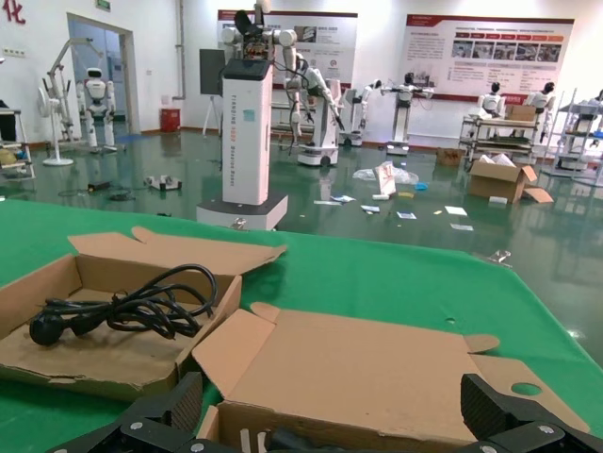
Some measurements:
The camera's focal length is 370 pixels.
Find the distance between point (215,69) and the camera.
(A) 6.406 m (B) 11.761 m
A
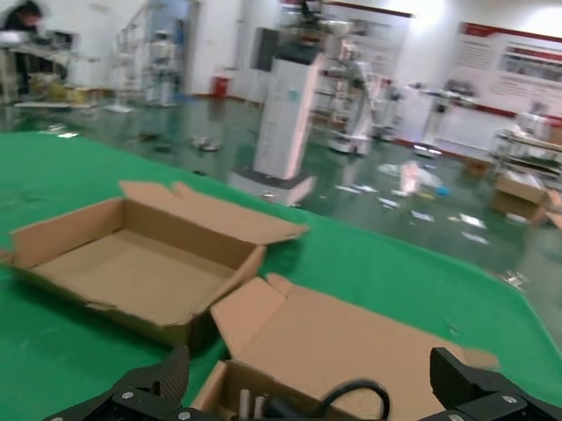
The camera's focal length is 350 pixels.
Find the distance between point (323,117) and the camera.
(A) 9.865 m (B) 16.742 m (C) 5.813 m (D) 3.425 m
C
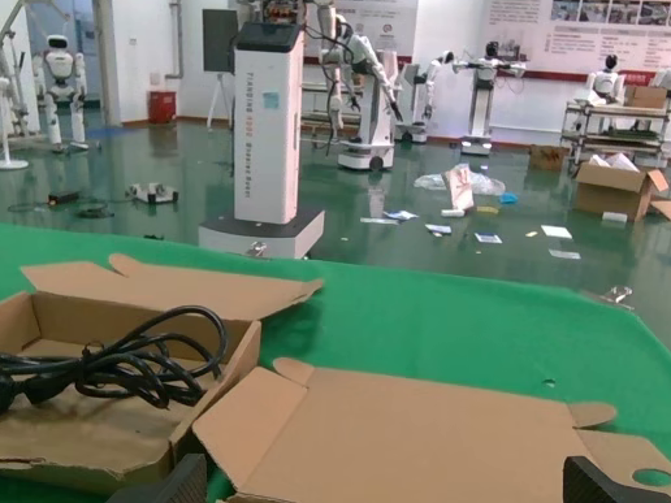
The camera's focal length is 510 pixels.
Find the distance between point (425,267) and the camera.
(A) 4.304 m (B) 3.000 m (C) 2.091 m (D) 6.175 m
B
